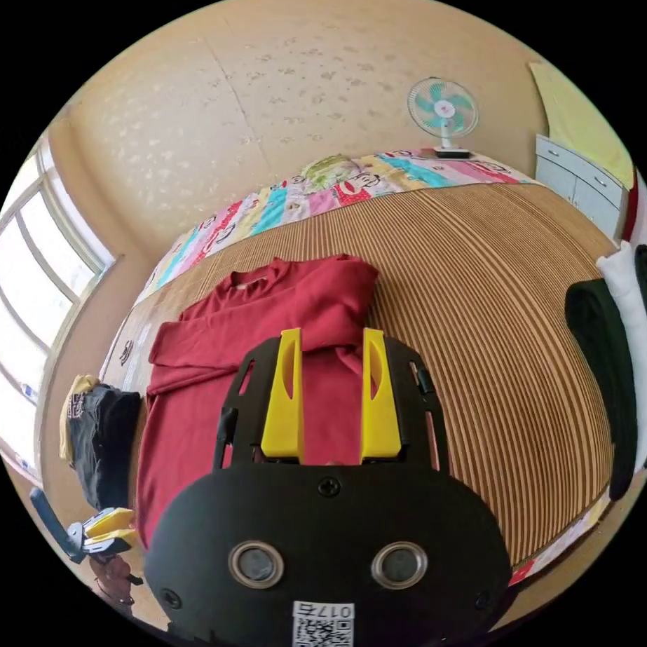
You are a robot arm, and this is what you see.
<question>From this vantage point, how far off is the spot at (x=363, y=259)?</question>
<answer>About 382mm from the camera.</answer>
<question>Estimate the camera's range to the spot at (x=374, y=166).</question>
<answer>774mm or so.</answer>
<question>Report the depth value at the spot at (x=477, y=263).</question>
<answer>Somewhere near 284mm.</answer>
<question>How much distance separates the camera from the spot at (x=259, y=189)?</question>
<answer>About 1159mm.</answer>
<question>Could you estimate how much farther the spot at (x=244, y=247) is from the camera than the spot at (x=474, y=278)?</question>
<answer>It's 351mm farther away.</answer>
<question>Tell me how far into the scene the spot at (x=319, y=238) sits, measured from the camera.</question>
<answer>It's 481mm away.</answer>
